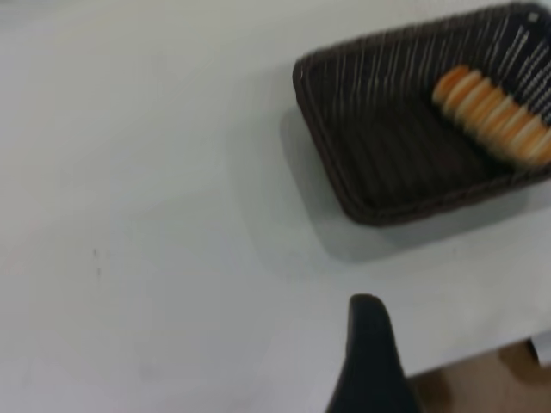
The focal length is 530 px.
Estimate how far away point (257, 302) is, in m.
0.526
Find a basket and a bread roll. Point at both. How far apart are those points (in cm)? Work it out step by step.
Basket: at (379, 120), depth: about 60.7 cm
Bread roll: at (492, 114), depth: about 56.4 cm
Offset in the image plane: about 11.2 cm
Depth offset = 60.7 - 56.4 = 4.3 cm
Total distance = sqrt(offset in the image plane^2 + depth offset^2) = sqrt(11.2^2 + 4.3^2) = 12.0 cm
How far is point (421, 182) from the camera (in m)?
0.576
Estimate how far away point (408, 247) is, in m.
0.557
